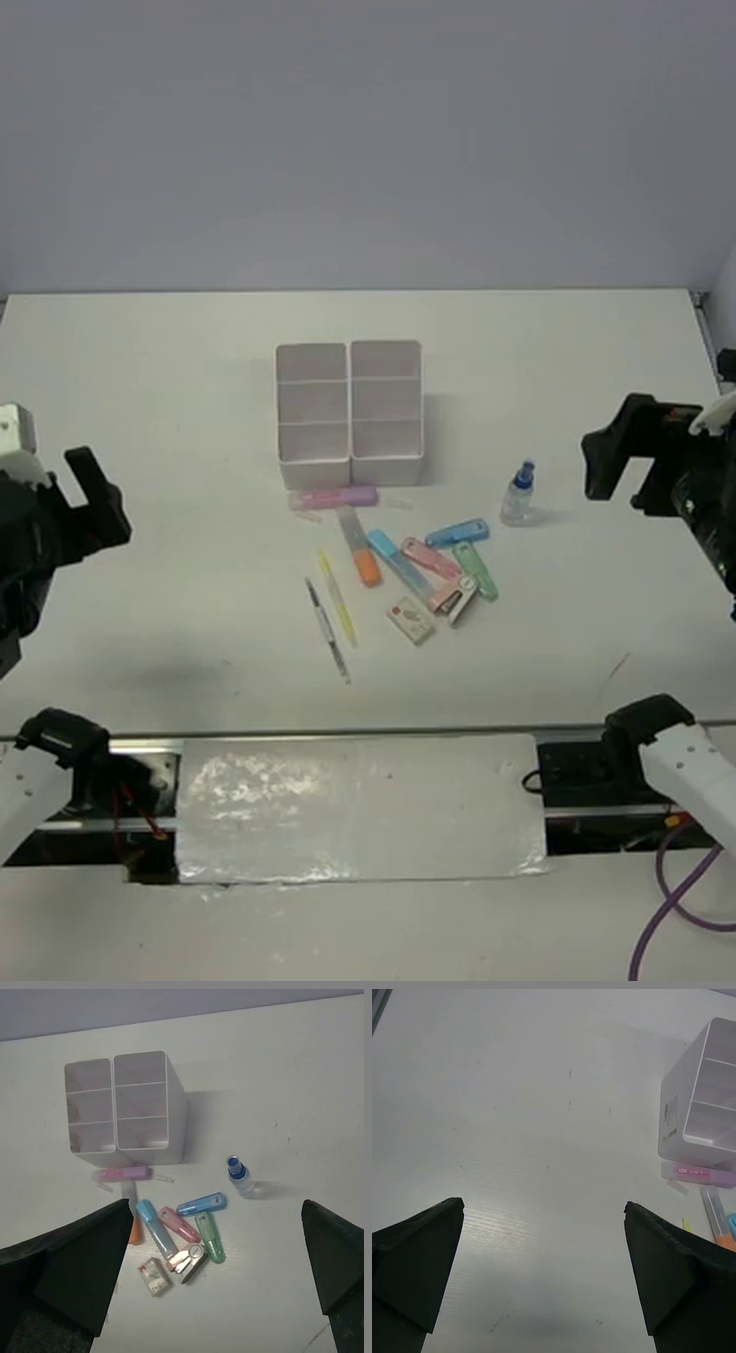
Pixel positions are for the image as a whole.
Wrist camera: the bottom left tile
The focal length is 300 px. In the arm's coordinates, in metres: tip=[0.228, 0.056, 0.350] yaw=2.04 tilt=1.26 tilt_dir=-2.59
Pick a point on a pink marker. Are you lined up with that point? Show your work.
Pink marker: pixel (123, 1173)
Where the gripper would land, going straight down: (274, 1261)
Error right in the picture ≈ -0.267 m
Error up in the picture ≈ 0.156 m
Picture right, in the arm's axes = (cos(yaw), sin(yaw)) = (cos(2.04), sin(2.04)) = (-0.452, 0.892)
Picture up, in the arm's axes = (-sin(yaw), cos(yaw)) = (-0.892, -0.452)
Move = error right × picture right + error up × picture up = -0.267 × (-0.452, 0.892) + 0.156 × (-0.892, -0.452) = (-0.018, -0.309) m
Goal = tip + move = (0.228, 0.056) + (-0.018, -0.309) = (0.210, -0.253) m
Length of the move = √((-0.018)² + (-0.309)²) = 0.310 m
Lined up (within 0.02 m)? 0.310 ≥ 0.02, so no
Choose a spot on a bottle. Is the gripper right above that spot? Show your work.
Bottle: pixel (239, 1176)
Where the gripper would land, going straight down: (274, 1261)
Error right in the picture ≈ -0.033 m
Error up in the picture ≈ 0.105 m
Picture right, in the arm's axes = (cos(yaw), sin(yaw)) = (cos(2.04), sin(2.04)) = (-0.452, 0.892)
Picture up, in the arm's axes = (-sin(yaw), cos(yaw)) = (-0.892, -0.452)
Move = error right × picture right + error up × picture up = -0.033 × (-0.452, 0.892) + 0.105 × (-0.892, -0.452) = (-0.079, -0.077) m
Goal = tip + move = (0.228, 0.056) + (-0.079, -0.077) = (0.149, -0.021) m
Length of the move = √((-0.079)² + (-0.077)²) = 0.110 m
Lined up (within 0.02 m)? 0.110 ≥ 0.02, so no
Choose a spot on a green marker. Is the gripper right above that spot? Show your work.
Green marker: pixel (211, 1237)
Where the gripper would land, going straight down: (274, 1261)
Error right in the picture ≈ -0.097 m
Error up in the picture ≈ 0.036 m
Picture right, in the arm's axes = (cos(yaw), sin(yaw)) = (cos(2.04), sin(2.04)) = (-0.452, 0.892)
Picture up, in the arm's axes = (-sin(yaw), cos(yaw)) = (-0.892, -0.452)
Move = error right × picture right + error up × picture up = -0.097 × (-0.452, 0.892) + 0.036 × (-0.892, -0.452) = (0.012, -0.103) m
Goal = tip + move = (0.228, 0.056) + (0.012, -0.103) = (0.240, -0.047) m
Length of the move = √(0.012² + (-0.103)²) = 0.104 m
Lined up (within 0.02 m)? 0.104 ≥ 0.02, so no
